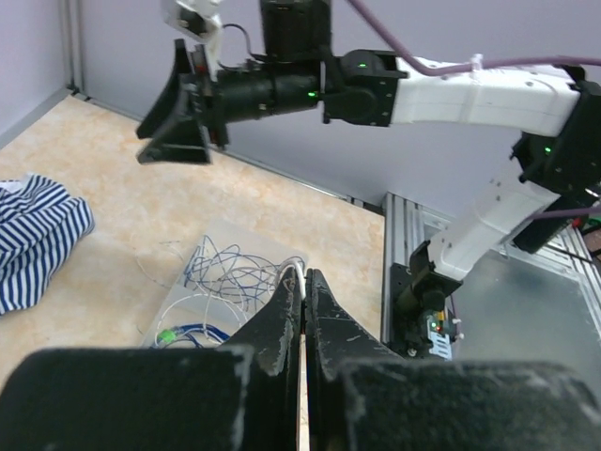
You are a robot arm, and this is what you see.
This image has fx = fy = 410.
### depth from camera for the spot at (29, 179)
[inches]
I'd estimate 24.4 in.

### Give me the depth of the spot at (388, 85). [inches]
Its depth is about 15.5 in.

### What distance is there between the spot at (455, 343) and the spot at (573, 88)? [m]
Estimated: 0.475 m.

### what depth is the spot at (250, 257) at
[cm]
69.3 cm from the camera.

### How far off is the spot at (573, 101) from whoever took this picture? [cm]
39.2 cm, roughly.

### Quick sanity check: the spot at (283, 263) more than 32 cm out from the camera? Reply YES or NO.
YES

